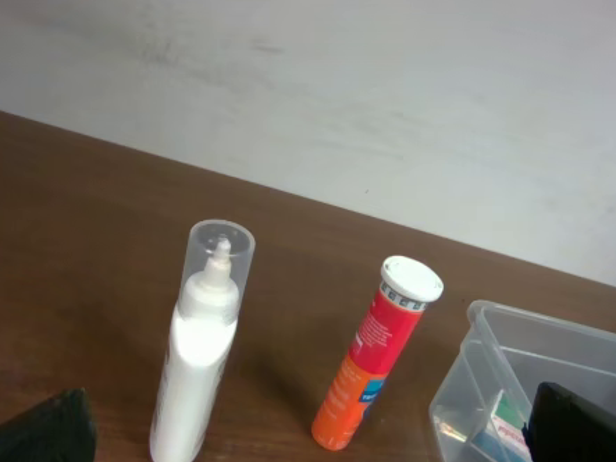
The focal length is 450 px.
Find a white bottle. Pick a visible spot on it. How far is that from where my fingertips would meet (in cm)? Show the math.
Where the fingertips would meet: pixel (311, 410), depth ≈ 9.5 cm
White bottle: pixel (223, 242), depth ≈ 20.2 cm
Forward = object depth - fingertip depth = 20.2 - 9.5 = 10.7 cm
Right of the fingertips ≈ -4.0 cm
Down from the fingertips ≈ -3.7 cm
Distance = sqrt(forward^2 + right^2 + down^2) = sqrt(10.7^2 + (-4.0)^2 + (-3.7)^2) = 12.0 cm
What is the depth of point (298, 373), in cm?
34.5
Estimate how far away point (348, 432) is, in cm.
29.0
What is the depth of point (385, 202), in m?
0.642
